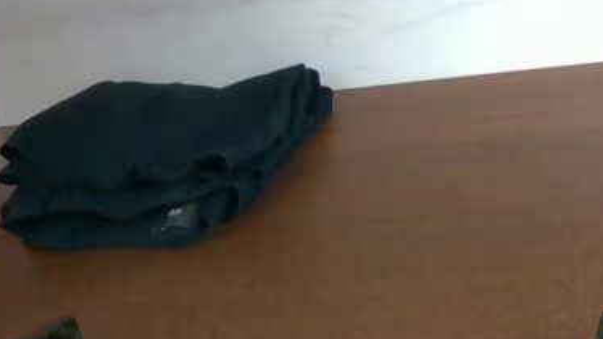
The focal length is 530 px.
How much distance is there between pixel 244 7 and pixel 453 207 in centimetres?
34.3

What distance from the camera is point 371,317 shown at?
322 mm

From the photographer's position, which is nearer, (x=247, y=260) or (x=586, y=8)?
(x=247, y=260)

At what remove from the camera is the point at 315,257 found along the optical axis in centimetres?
38.0

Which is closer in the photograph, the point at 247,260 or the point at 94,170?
the point at 247,260

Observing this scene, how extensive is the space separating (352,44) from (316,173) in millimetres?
198

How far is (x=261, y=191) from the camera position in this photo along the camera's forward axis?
452 millimetres

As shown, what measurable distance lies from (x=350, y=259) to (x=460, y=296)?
0.271 feet

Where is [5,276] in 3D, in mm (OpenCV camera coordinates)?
(-232, 85, 432)

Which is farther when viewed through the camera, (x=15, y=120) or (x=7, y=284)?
(x=15, y=120)

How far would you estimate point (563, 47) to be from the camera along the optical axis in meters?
0.568

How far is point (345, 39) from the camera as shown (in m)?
0.599

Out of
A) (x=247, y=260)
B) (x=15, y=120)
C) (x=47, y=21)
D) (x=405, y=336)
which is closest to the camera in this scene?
(x=405, y=336)

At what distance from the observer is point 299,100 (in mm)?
520

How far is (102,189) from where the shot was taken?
1.485 ft

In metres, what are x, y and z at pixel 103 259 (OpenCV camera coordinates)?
(-0.155, 0.071, 0.428)

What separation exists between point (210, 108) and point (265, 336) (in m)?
0.268

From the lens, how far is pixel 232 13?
0.602m

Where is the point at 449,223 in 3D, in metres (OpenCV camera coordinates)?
(0.110, 0.040, 0.382)

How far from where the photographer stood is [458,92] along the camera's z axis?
1.857ft

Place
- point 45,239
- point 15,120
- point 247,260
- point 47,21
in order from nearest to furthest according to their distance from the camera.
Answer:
point 247,260, point 45,239, point 47,21, point 15,120

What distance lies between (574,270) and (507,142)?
0.555 ft

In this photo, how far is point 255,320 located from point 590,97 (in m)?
0.399
